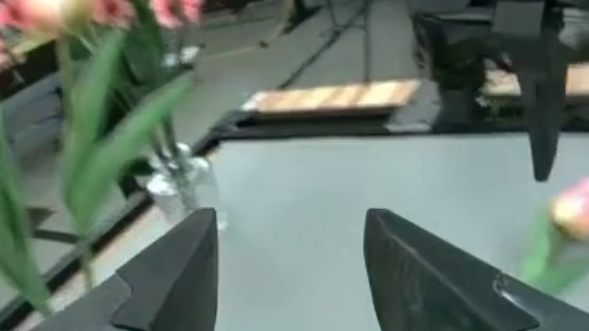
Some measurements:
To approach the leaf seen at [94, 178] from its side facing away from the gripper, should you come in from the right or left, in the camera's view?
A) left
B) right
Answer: A)
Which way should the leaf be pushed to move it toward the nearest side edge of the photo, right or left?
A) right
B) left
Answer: B)
